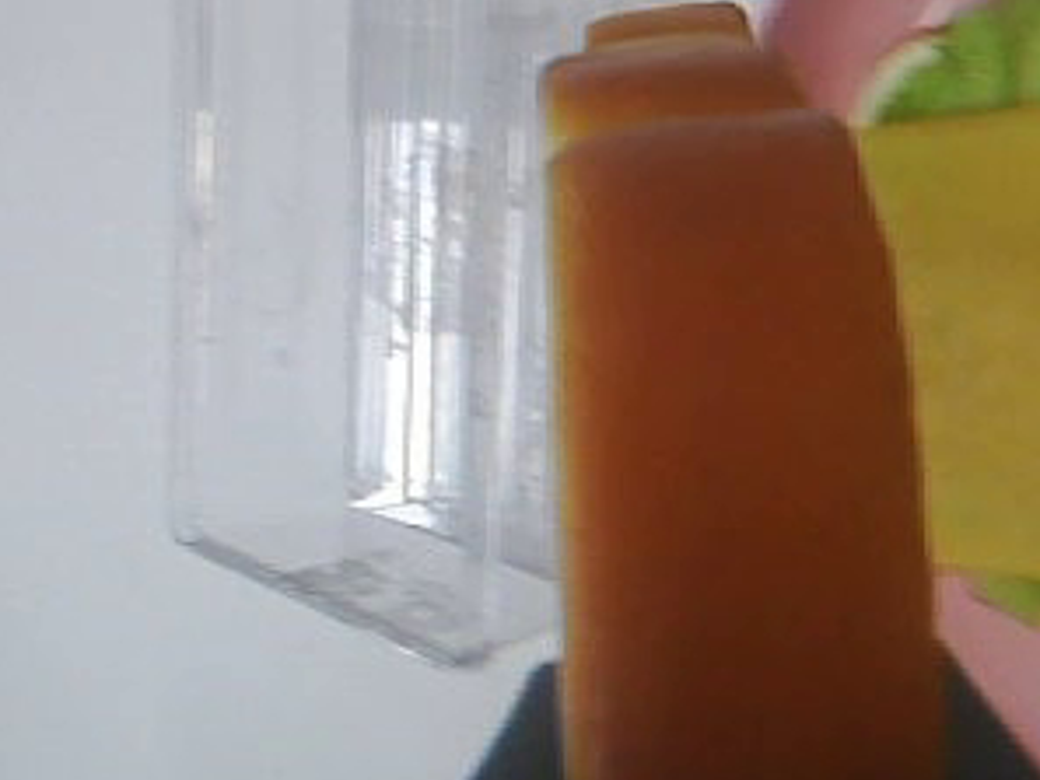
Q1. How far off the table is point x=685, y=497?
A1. 8.9 inches

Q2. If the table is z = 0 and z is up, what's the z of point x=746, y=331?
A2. 8.7 inches

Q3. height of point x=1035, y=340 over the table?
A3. 1.7 inches

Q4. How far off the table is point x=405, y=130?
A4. 0.0 inches

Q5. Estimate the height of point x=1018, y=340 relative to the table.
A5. 1.7 inches

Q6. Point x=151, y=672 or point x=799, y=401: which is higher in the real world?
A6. point x=799, y=401

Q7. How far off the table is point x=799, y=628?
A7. 8.7 inches

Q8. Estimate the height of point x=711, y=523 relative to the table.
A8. 8.8 inches

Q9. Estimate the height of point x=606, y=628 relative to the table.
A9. 9.0 inches

